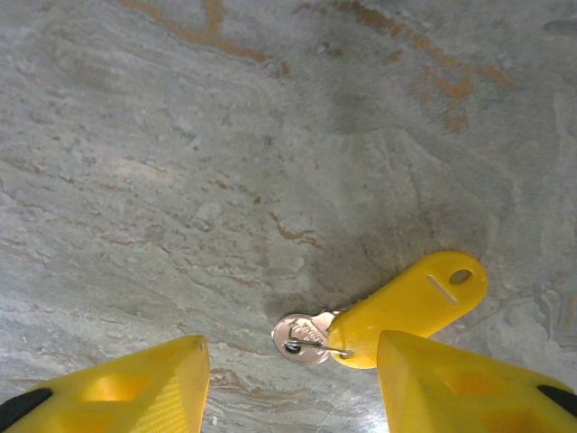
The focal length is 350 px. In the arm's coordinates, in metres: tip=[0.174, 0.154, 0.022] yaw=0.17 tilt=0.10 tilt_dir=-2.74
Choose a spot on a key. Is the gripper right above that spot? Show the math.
Key: at (302, 338)
Going straight down, the gripper lands at: (297, 318)
Gap right in the image: about 0.002 m
Gap up in the image: about -0.008 m
Image right, in the arm's axes = (cos(yaw), sin(yaw)) = (cos(0.17), sin(0.17)) = (0.986, 0.169)
Image up, in the arm's axes = (-sin(yaw), cos(yaw)) = (-0.169, 0.986)
Move = gap right * image right + gap up * image up = 0.002 * (0.986, 0.169) + (-0.008) * (-0.169, 0.986) = (0.003, -0.008) m
New position = tip + move = (0.174, 0.154) + (0.003, -0.008) = (0.177, 0.146) m
Distance to move = sqrt(0.003^2 + (-0.008)^2) = 0.009 m
Lined up (within 0.02 m)? 0.009 < 0.02, so yes
